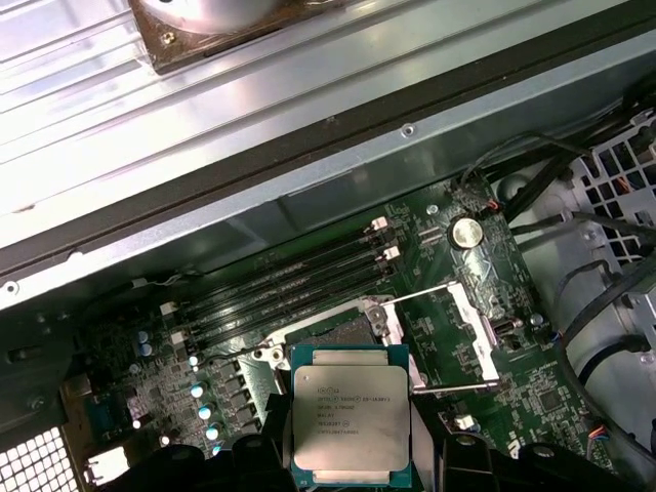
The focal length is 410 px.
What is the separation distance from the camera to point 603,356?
27.0 cm

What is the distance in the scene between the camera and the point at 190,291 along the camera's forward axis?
27.4cm

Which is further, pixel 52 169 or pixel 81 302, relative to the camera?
pixel 52 169

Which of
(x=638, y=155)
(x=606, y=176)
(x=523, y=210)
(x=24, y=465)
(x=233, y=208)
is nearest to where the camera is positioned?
(x=233, y=208)

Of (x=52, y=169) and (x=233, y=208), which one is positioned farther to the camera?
(x=52, y=169)

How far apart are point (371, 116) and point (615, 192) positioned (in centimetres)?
21.0

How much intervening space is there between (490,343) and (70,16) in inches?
14.85

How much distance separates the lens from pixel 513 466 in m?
0.101

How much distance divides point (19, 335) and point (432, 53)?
311 mm

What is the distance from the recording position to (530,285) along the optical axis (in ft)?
0.890

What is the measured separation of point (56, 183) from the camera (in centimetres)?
29.8

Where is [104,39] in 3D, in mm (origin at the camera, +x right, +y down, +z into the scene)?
(-171, -161, 305)

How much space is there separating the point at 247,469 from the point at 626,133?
262mm

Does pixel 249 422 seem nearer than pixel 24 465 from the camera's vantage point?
No

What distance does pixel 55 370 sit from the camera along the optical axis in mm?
218

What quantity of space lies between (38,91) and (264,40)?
0.578 feet

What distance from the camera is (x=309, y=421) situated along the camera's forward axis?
0.473 feet

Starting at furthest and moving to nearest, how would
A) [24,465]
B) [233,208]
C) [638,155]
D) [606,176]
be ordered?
1. [606,176]
2. [638,155]
3. [24,465]
4. [233,208]

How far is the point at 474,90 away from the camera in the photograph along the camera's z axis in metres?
0.132

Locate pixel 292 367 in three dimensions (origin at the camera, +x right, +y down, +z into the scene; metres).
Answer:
(-0.013, 0.042, 0.148)

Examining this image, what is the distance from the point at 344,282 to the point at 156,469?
0.620 ft

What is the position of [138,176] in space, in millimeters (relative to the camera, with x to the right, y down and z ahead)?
(-139, -55, 296)

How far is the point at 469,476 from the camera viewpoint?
9.2 centimetres
